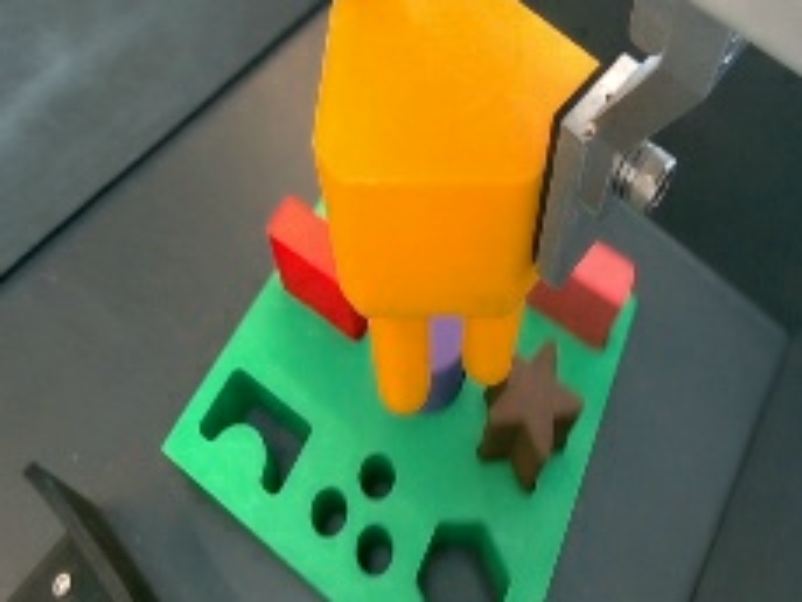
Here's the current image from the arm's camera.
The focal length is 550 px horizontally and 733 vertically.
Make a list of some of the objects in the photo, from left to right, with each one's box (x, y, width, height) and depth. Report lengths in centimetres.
red block: [266, 196, 102, 144], 33.4 cm
purple cylinder block: [424, 315, 42, 98], 31.5 cm
brown star block: [480, 343, 101, 147], 29.6 cm
red block: [529, 245, 105, 101], 33.2 cm

